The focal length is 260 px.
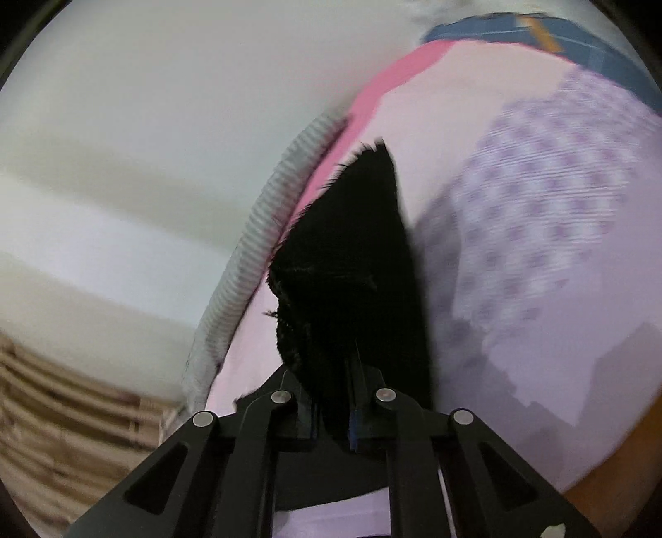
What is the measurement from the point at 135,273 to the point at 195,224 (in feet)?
0.94

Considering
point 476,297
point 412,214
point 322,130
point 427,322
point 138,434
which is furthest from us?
point 138,434

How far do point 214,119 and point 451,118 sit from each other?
517 mm

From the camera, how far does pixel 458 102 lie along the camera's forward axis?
214 millimetres

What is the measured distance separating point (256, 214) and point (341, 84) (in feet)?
1.26

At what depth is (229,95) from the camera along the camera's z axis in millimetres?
439

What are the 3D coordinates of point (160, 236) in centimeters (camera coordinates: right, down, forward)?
(-48.9, -12.5, 60.2)

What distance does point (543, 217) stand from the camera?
125 mm

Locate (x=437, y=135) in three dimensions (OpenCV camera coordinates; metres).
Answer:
(0.119, -0.163, 0.234)

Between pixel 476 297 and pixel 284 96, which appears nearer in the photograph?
pixel 476 297

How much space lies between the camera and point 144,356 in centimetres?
86.1

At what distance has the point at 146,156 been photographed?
0.46 metres

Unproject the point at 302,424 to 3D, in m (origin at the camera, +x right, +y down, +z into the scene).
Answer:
(-0.009, 0.045, 0.069)

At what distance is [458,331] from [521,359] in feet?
0.18

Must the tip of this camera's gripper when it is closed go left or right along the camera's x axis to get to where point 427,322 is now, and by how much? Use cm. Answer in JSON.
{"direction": "right", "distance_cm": 7.6}

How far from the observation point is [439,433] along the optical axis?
0.06 m

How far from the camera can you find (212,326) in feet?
2.02

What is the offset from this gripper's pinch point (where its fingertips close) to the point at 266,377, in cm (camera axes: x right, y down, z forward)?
(-11.5, 13.4, 28.4)

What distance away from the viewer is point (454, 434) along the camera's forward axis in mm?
58

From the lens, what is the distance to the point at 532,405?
100 millimetres

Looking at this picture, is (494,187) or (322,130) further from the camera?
(322,130)

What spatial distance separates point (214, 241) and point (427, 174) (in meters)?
0.61

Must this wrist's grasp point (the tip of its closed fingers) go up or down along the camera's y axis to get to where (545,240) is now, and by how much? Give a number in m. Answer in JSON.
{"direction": "up", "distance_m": 0.062}

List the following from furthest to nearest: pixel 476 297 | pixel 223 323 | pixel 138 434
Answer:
1. pixel 138 434
2. pixel 223 323
3. pixel 476 297

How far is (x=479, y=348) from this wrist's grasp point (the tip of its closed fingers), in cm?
10.0

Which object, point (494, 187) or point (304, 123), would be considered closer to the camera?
point (494, 187)

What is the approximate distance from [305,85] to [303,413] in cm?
63.8
